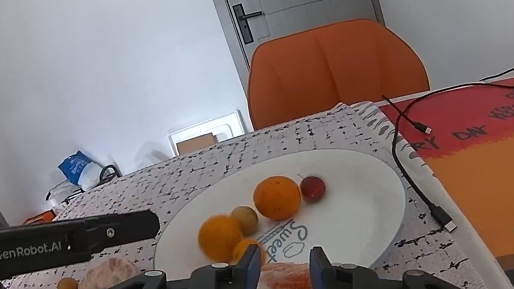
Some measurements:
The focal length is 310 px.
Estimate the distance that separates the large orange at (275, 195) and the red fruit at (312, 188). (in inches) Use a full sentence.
Measured point to point, the large orange at (275, 195) and the red fruit at (312, 188) are 1.4 inches apart.
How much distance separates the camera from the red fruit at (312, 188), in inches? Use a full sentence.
The camera sees the red fruit at (312, 188) at a depth of 11.0 inches.
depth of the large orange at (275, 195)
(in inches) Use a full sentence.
The large orange at (275, 195) sits 10.5 inches from the camera.
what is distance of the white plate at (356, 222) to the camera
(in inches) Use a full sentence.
From the viewpoint of this photo, the white plate at (356, 222) is 9.4 inches away.
